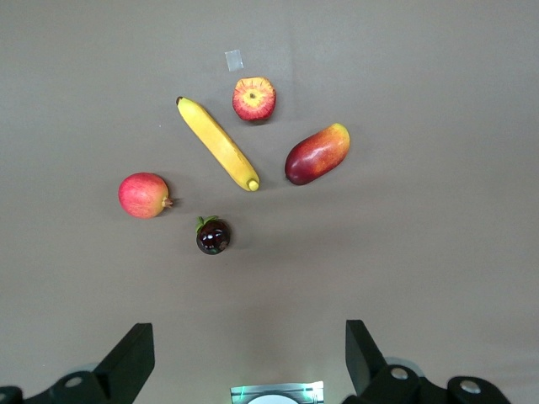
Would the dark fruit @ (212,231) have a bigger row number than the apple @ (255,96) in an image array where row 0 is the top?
yes

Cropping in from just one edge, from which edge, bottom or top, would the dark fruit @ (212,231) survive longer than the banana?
top

